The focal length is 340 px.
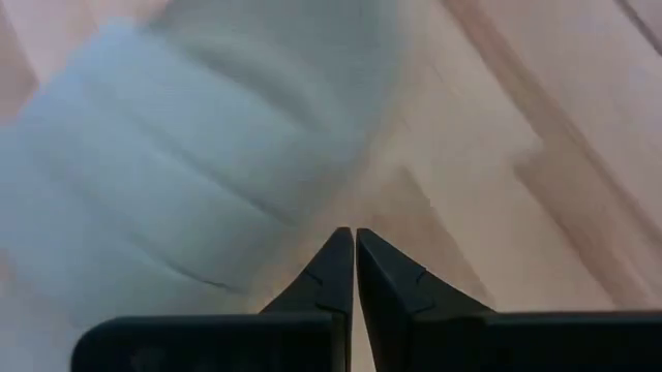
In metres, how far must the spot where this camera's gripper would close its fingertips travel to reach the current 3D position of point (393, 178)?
0.029

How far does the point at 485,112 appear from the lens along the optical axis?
4.63 inches

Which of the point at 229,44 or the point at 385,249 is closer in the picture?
the point at 385,249

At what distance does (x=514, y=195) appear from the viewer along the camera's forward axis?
0.114m

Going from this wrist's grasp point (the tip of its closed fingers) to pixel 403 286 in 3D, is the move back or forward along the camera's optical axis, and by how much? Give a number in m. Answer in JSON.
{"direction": "back", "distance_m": 0.040}

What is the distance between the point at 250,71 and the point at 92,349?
0.122 meters

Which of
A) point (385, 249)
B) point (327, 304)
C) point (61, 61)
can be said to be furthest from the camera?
point (61, 61)

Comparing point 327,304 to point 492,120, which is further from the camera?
point 492,120

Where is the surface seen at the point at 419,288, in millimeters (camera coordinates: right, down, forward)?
(18, 21, 68)

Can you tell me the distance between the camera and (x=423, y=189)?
0.121 metres

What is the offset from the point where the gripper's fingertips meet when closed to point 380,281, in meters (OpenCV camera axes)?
(0.001, 0.004, -0.031)

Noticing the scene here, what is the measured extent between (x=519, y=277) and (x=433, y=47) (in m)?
0.086

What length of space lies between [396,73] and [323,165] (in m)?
0.044

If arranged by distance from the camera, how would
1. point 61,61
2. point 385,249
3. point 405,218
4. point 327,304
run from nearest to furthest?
point 327,304
point 385,249
point 405,218
point 61,61

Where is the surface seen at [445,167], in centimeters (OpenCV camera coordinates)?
(4.1, -0.6, 12.0)

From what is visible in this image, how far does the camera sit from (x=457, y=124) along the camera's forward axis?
0.119 meters

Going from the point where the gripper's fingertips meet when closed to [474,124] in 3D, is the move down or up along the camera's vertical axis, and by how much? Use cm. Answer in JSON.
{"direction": "up", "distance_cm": 4.0}

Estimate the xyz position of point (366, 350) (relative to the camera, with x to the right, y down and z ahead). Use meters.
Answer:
(0.014, 0.060, 0.123)

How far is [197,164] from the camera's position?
0.140 metres

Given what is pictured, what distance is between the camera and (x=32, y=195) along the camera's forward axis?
154mm

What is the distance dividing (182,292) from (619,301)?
157 mm

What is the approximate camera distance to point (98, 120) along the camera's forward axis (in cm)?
14.9

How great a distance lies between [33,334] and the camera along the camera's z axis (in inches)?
6.04

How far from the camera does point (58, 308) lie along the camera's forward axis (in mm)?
152

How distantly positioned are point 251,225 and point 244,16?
0.088m

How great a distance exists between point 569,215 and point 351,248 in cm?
7.7

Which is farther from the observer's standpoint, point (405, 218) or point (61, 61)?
point (61, 61)
